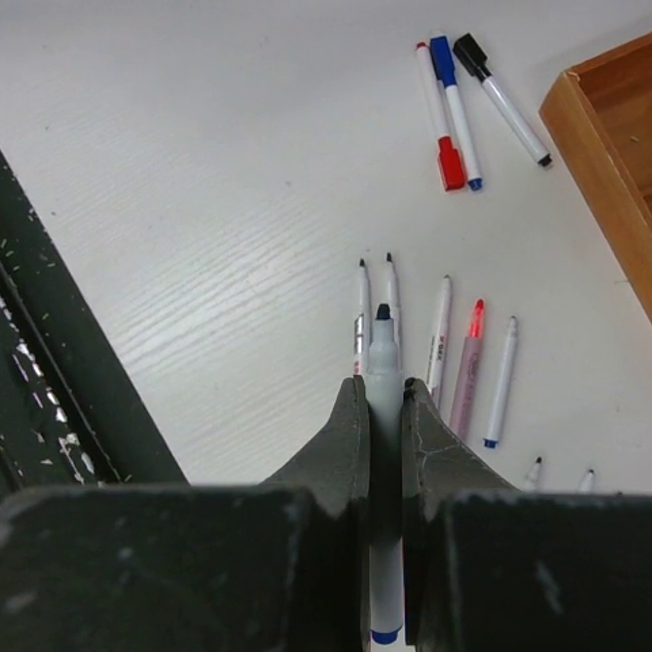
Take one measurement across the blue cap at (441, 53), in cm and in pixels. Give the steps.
Real size ≈ 3.4 cm
Edges: (437, 36), (449, 85)
Size in the image = √((449 - 437)² + (85 - 36)²) = 50 px
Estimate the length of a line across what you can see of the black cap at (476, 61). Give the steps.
Real size ≈ 3.2 cm
Edges: (458, 38), (487, 76)
Size in the image = √((487 - 458)² + (76 - 38)²) = 48 px
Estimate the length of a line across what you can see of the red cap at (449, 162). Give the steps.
Real size ≈ 3.6 cm
Edges: (444, 138), (456, 189)
Size in the image = √((456 - 444)² + (189 - 138)²) = 52 px
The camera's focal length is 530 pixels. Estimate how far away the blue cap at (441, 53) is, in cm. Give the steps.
Distance = focal length × real size / size in the image = 530 × 3.4 / 50 = 36.0 cm
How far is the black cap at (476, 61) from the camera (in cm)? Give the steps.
Distance = focal length × real size / size in the image = 530 × 3.2 / 48 = 35.3 cm
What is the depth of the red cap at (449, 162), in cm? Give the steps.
Distance = focal length × real size / size in the image = 530 × 3.6 / 52 = 36.7 cm
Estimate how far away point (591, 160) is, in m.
0.33
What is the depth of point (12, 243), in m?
0.35
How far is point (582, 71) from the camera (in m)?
0.31
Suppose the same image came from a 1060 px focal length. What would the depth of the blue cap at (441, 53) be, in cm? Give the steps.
Distance = focal length × real size / size in the image = 1060 × 3.4 / 50 = 72.1 cm
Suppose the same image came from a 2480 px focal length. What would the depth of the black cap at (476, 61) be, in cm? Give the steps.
Distance = focal length × real size / size in the image = 2480 × 3.2 / 48 = 165.3 cm
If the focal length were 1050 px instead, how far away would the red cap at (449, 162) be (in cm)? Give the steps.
Distance = focal length × real size / size in the image = 1050 × 3.6 / 52 = 72.7 cm
